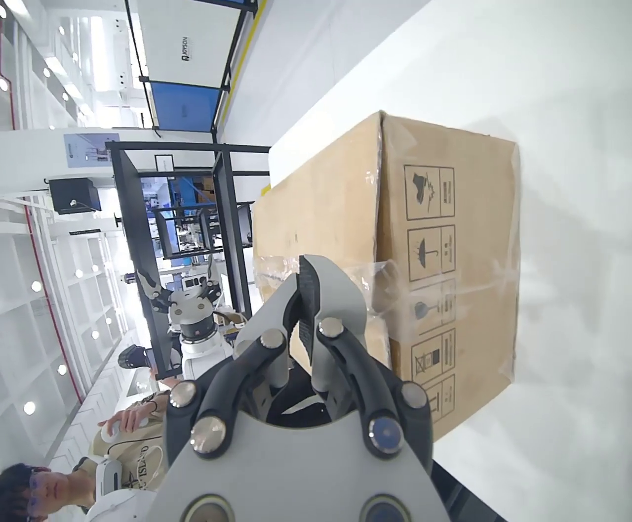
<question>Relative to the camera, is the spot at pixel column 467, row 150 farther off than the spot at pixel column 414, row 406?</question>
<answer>yes</answer>
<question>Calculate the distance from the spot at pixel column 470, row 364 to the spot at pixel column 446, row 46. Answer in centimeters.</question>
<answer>32.6</answer>
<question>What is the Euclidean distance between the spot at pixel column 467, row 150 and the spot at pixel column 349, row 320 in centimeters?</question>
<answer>17.5</answer>
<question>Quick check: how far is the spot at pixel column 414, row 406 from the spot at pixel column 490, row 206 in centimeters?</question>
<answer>19.9</answer>
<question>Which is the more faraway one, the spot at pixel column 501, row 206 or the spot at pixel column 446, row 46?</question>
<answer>spot at pixel column 446, row 46</answer>
